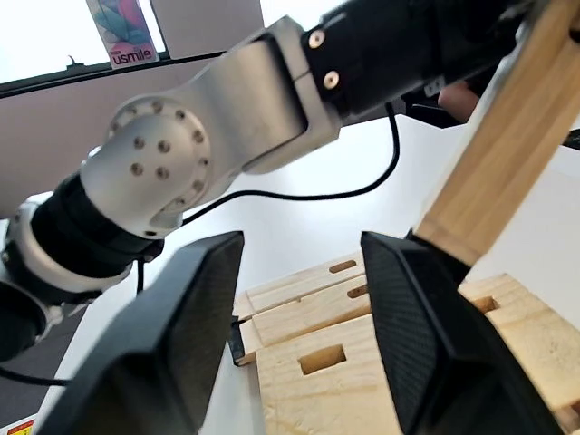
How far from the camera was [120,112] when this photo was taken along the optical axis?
13.9 cm

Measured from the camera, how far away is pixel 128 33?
50.96 inches

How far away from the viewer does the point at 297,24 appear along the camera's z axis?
0.398 feet

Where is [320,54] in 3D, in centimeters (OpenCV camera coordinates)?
(1.1, -7.5, 11.8)

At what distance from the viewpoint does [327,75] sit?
12.0 cm

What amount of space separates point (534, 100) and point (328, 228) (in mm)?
288

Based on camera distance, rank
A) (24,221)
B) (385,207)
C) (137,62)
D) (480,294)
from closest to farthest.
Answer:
1. (24,221)
2. (480,294)
3. (385,207)
4. (137,62)

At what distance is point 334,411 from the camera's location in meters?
0.18

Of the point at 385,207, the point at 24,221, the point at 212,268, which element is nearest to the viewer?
the point at 212,268

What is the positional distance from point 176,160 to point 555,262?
37.1 cm

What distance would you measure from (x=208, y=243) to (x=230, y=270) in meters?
0.01

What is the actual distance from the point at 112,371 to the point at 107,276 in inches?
5.87

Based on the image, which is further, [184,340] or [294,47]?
[294,47]

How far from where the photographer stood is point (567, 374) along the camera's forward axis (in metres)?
0.18

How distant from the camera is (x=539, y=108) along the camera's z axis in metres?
0.11

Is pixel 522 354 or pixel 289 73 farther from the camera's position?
pixel 522 354

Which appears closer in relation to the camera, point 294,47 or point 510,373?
point 510,373

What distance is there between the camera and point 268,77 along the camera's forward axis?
0.408 ft

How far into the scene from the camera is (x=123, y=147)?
0.14 meters

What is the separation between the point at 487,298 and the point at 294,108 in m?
0.23

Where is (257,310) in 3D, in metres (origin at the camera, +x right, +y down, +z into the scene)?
(-0.035, 0.076, 0.258)

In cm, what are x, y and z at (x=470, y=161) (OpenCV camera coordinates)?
(8.0, -3.1, 12.7)

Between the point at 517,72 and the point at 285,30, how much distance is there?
0.10 meters
